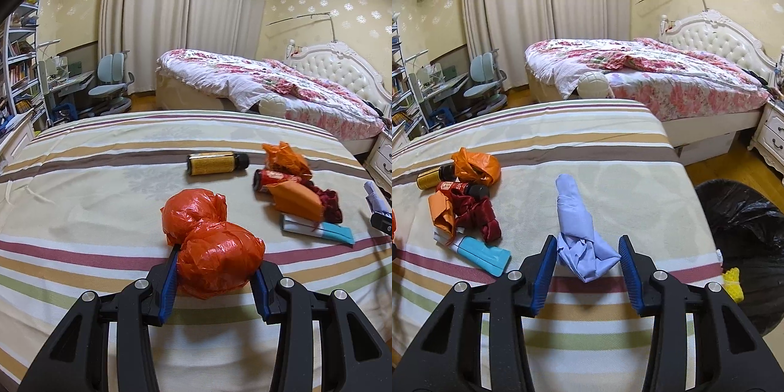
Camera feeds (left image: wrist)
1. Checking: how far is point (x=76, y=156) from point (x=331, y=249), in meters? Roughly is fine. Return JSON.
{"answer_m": 0.36}
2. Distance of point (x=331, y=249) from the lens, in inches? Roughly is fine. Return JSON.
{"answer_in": 6}
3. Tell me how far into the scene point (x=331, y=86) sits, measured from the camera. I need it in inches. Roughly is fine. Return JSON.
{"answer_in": 51}
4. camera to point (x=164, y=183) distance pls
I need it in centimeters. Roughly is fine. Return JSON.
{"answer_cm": 20}
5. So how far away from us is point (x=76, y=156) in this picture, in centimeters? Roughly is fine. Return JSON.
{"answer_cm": 24}
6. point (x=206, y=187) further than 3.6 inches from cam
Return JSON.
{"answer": true}
